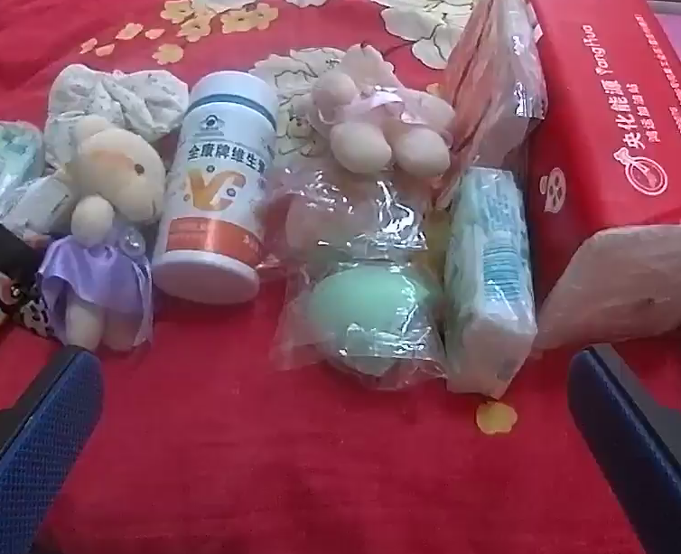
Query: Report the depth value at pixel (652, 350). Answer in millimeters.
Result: 218 millimeters.
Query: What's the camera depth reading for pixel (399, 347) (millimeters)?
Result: 190 millimeters.
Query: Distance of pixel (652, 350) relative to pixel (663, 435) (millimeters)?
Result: 168 millimeters.
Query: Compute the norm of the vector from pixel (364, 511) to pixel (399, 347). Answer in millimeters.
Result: 64 millimeters.
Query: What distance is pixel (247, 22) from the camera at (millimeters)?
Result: 356 millimeters.
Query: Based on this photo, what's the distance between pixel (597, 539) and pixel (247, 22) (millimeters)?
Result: 368 millimeters.
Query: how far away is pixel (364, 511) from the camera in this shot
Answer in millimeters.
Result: 194 millimeters.
